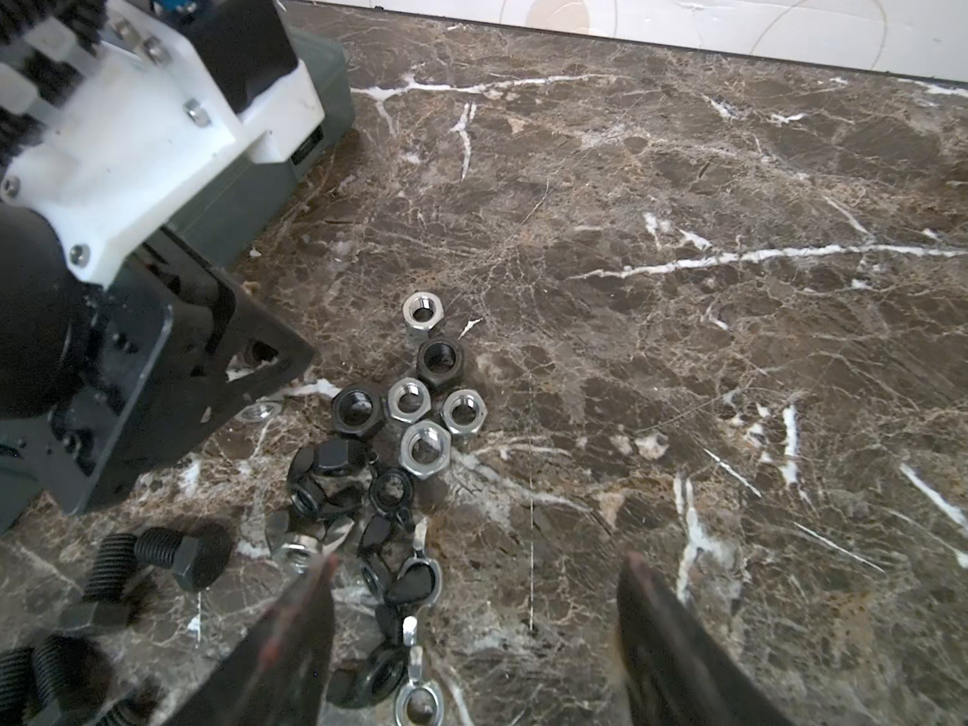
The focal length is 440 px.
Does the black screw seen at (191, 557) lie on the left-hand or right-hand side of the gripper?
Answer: Left
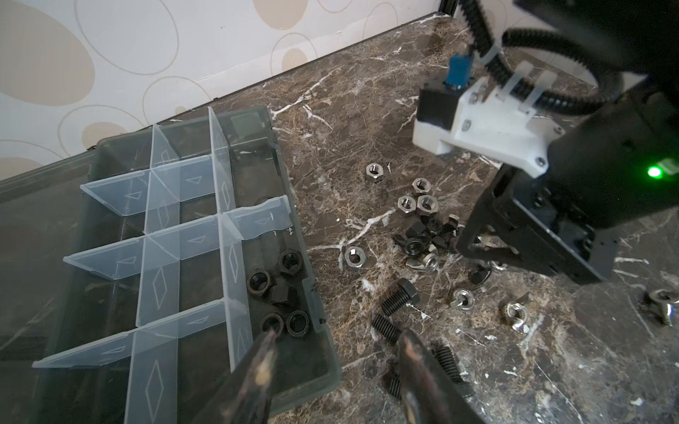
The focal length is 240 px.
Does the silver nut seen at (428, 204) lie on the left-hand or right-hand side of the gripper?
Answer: Right
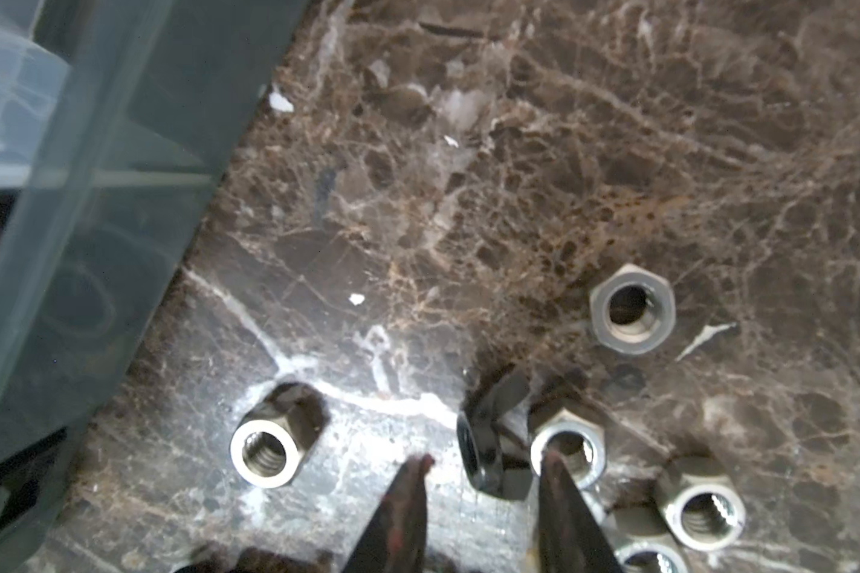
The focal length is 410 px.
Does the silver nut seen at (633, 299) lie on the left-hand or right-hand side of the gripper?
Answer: Right
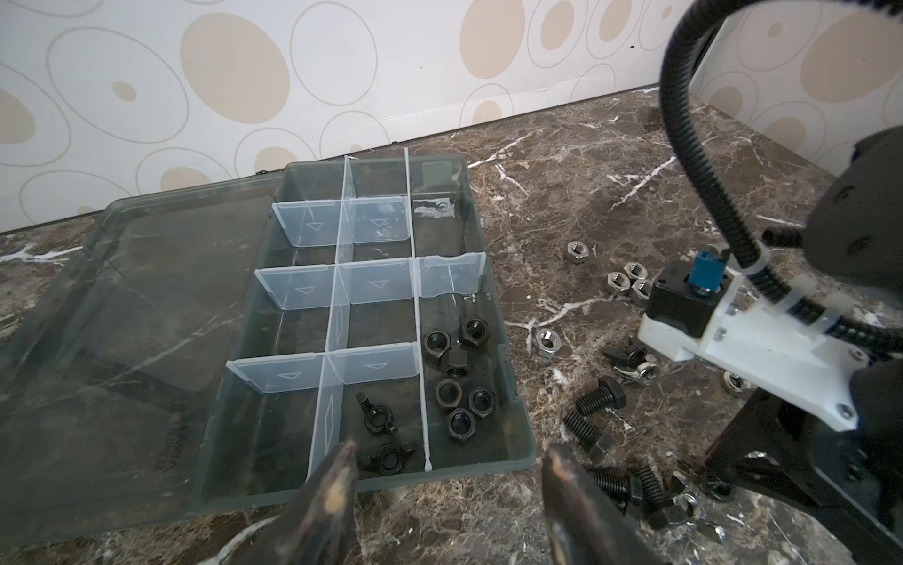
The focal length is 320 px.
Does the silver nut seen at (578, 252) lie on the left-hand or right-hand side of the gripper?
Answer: Right
